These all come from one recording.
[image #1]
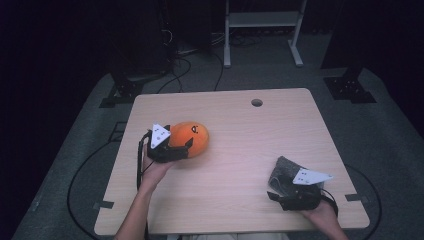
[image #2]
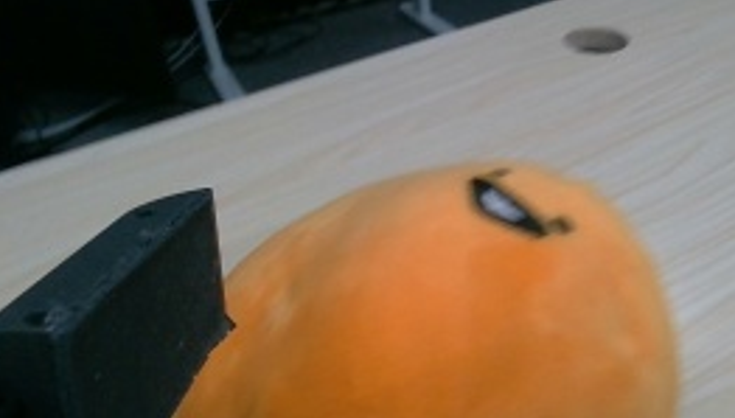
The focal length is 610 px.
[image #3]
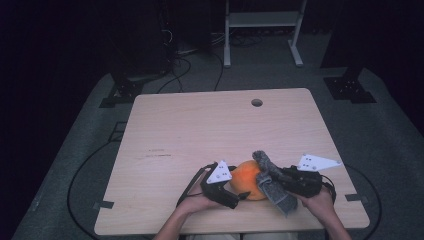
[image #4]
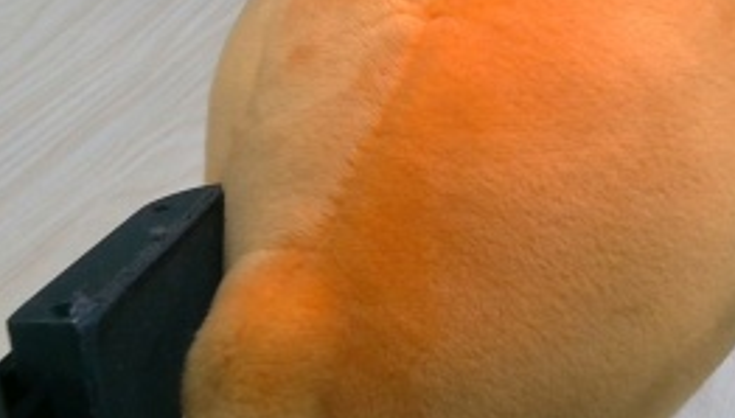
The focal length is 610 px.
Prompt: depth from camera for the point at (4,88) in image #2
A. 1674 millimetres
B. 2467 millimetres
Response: A

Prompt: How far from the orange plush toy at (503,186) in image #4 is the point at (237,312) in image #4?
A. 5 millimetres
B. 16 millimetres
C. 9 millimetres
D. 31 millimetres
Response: D

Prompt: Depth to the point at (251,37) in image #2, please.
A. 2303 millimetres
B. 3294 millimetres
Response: A

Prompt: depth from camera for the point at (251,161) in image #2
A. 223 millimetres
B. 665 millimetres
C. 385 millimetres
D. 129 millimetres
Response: C

